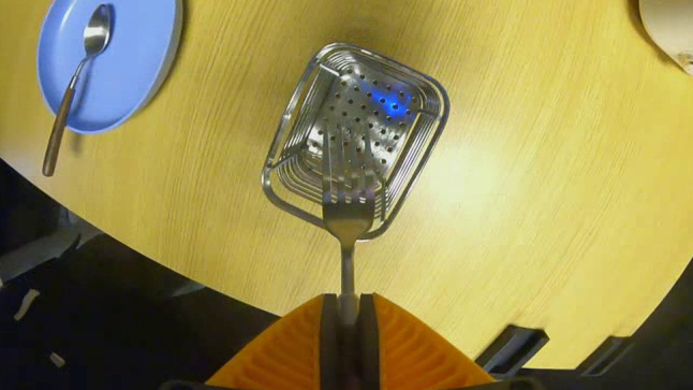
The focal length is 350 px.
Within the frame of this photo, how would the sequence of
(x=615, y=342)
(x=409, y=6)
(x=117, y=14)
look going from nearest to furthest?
(x=409, y=6), (x=117, y=14), (x=615, y=342)

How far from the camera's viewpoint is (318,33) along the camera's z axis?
0.803 feet

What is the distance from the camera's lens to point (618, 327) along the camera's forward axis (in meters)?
0.28

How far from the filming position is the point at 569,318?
28.3 cm

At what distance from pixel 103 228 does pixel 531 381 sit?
16.25 inches

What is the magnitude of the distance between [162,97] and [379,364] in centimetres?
29.9

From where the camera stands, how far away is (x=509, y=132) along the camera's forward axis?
0.799 feet

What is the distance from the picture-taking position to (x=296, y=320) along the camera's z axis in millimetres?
121

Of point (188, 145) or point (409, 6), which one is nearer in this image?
point (409, 6)

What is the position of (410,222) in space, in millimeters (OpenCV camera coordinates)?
(50, 26, 274)

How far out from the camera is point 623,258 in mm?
259

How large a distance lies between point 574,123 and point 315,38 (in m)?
0.22

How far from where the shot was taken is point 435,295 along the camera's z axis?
0.950 feet

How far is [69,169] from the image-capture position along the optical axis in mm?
319

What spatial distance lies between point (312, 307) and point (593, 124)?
262 mm

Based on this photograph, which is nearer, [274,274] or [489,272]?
[489,272]

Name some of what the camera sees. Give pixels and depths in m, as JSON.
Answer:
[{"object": "table", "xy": [473, 183], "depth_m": 0.258}, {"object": "steel fork", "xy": [349, 219], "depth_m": 0.148}]

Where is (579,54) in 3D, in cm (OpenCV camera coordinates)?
(18.9, -12.5, 21.5)
